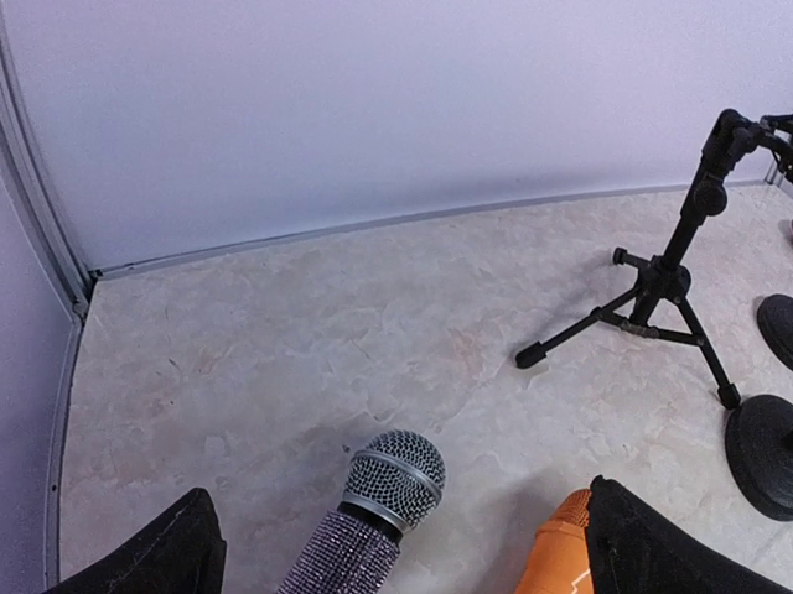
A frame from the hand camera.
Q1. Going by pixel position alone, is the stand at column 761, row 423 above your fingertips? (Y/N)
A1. Y

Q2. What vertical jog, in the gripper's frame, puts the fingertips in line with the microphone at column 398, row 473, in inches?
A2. 2.9 in down

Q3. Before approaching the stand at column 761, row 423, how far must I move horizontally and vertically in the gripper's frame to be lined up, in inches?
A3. 10.9 in to the right; 4.2 in down

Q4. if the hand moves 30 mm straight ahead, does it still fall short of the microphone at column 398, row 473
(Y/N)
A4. Y

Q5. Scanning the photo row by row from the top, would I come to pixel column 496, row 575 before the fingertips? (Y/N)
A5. N

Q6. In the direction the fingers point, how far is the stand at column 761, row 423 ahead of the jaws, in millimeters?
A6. 113 mm

